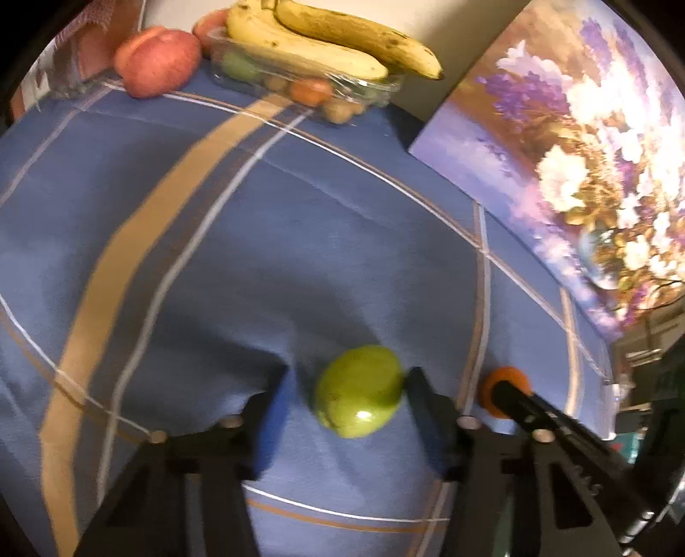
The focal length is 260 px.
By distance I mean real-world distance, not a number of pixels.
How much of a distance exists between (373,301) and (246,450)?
108 millimetres

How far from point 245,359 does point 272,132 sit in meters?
0.163

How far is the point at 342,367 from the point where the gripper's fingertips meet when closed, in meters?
0.021

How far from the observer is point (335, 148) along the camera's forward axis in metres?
0.184

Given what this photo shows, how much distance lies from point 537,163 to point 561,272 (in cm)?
17.1

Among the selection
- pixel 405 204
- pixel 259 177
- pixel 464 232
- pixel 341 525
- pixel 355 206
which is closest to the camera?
pixel 341 525

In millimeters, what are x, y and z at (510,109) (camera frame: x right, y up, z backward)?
(150, 175, -156)

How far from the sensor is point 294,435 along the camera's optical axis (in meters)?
0.115

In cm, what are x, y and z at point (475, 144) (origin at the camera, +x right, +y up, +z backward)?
(12.3, 15.0, -19.7)

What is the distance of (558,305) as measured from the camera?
0.266 metres

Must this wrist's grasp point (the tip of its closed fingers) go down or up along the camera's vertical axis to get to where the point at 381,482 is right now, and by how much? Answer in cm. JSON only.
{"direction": "down", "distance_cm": 6.8}

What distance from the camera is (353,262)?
0.155 m

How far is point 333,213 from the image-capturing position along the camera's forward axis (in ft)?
0.527

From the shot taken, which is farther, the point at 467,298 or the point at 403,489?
the point at 467,298

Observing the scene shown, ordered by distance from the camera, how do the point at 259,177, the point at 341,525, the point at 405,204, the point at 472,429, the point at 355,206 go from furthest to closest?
the point at 405,204
the point at 355,206
the point at 259,177
the point at 341,525
the point at 472,429

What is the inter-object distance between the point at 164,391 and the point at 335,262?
0.114 metres

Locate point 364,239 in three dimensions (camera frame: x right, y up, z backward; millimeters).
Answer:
(12, 39, -163)

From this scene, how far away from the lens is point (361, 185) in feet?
0.587

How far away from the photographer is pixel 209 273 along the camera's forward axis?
0.394 feet

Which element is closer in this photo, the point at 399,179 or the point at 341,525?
the point at 341,525

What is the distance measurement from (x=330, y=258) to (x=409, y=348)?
0.071 m

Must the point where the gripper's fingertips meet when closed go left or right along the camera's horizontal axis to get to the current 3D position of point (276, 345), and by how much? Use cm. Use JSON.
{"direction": "left", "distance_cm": 3.4}

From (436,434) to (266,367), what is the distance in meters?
0.081

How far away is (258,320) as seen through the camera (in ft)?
0.407

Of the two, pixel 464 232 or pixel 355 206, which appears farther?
pixel 464 232

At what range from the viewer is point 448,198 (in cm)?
22.1

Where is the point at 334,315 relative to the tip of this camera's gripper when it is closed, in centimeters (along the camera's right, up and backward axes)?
(-0.6, 2.7, -1.0)
